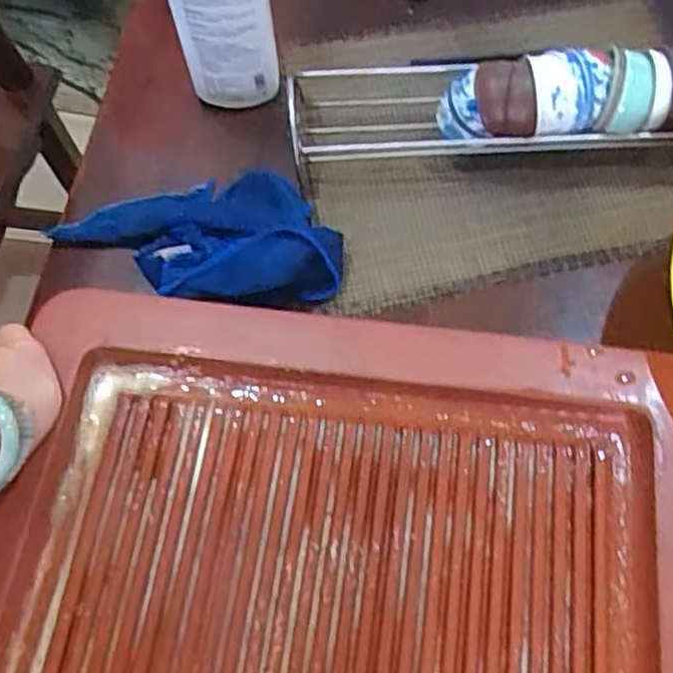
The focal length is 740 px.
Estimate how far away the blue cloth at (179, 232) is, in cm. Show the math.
Opposite edges: (51, 240), (344, 240)
Physical size ≈ 22.7 cm
Apparent size = 344 - 51 = 293 px
Depth = focal length × physical size / apparent size = 740 × 22.7 / 293 = 57.3 cm
